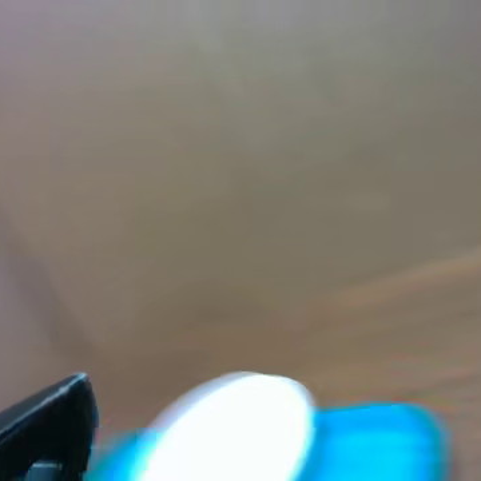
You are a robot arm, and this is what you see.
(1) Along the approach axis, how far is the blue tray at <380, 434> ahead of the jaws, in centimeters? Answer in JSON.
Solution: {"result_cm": 20.3}
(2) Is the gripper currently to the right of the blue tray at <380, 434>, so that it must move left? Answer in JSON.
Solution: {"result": false}
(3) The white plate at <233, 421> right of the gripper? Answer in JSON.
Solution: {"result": false}
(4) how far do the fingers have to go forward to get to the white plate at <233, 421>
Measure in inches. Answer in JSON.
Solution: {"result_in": 10.9}
